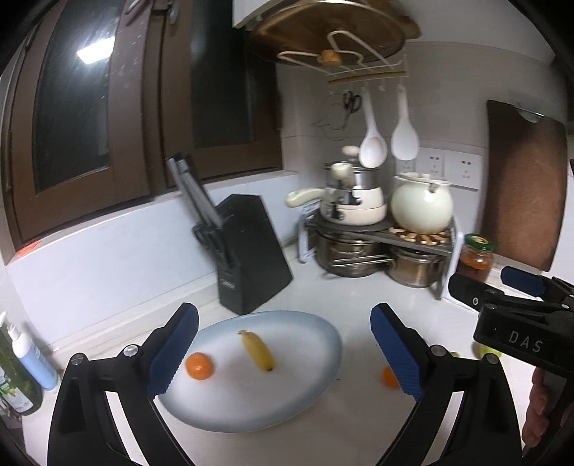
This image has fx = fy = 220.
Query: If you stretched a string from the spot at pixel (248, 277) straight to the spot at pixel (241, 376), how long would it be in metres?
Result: 0.186 m
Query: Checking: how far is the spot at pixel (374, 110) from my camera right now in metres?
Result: 0.453 m
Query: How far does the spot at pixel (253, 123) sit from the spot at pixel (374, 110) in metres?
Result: 0.325 m
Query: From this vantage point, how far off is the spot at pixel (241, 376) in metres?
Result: 0.295 m
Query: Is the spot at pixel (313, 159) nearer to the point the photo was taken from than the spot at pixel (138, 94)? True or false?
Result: false
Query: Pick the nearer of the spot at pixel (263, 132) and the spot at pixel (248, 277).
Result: the spot at pixel (248, 277)
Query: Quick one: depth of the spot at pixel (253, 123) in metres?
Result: 0.541 m
